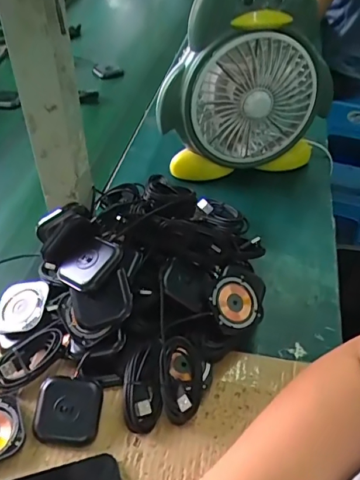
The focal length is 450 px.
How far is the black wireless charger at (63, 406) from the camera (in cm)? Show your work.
Opposite edges: (67, 376), (67, 445)
Real size ~ 6.4 cm
Size in the image = 445 - 376 = 69 px
Distance = focal length * real size / size in the image = 450 * 6.4 / 69 = 41.7 cm
